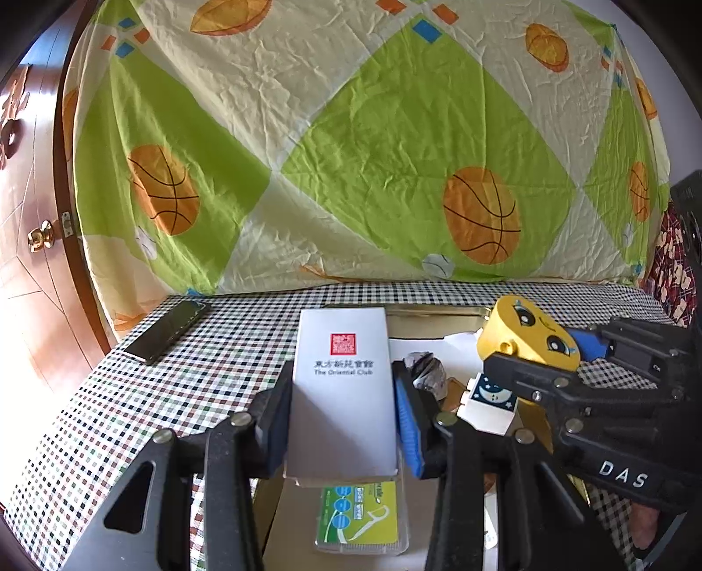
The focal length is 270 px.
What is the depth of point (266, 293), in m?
0.443
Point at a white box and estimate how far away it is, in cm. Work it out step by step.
Pixel: (342, 374)
Edge pixels: (291, 399), (393, 395)
Size in pixels = sqrt((393 - 291)^2 + (399 - 395)^2) = 102 px
Real size ≈ 3.9 cm
Distance from the camera = focal length * real size / size in pixels = 270 * 3.9 / 102 = 10.3 cm
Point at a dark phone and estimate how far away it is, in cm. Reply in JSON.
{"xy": [169, 332], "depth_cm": 32.9}
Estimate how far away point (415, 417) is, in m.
0.078
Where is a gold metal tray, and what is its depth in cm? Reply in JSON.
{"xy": [438, 314], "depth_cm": 28.9}
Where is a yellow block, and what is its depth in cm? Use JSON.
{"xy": [526, 334], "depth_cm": 11.2}
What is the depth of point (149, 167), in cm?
30.4
